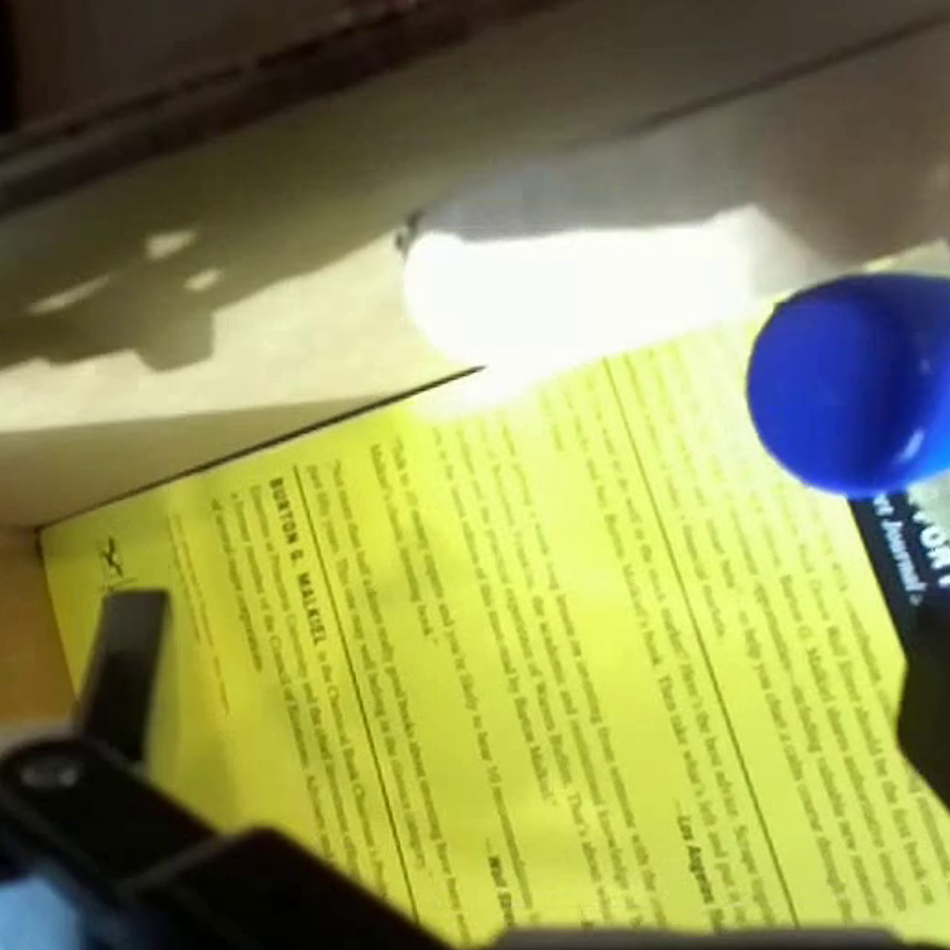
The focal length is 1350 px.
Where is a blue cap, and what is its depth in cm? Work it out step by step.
Location: (880, 373)
Opposite edges: (848, 277), (916, 480)
Size in pixels = √((916 − 848)² + (480 − 277)²) = 214 px
Physical size ≈ 2.7 cm
Distance from the camera = focal length × physical size / size in pixels = 1350 × 2.7 / 214 = 17.0 cm
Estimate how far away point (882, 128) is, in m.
0.152
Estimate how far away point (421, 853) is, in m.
0.286
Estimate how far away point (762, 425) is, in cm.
18.1
